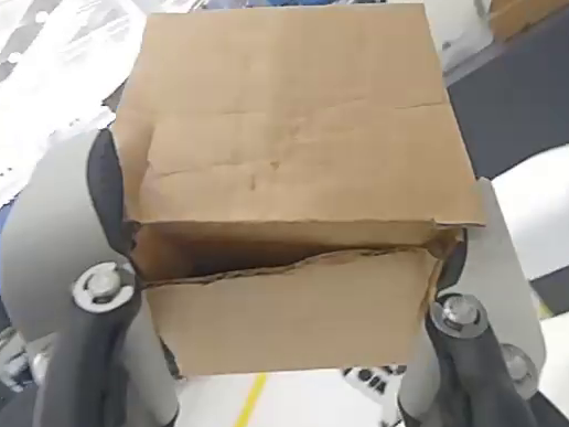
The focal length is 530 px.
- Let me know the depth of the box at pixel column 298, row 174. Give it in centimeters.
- 11.1 cm
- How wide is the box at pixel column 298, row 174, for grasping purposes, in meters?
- 0.072 m
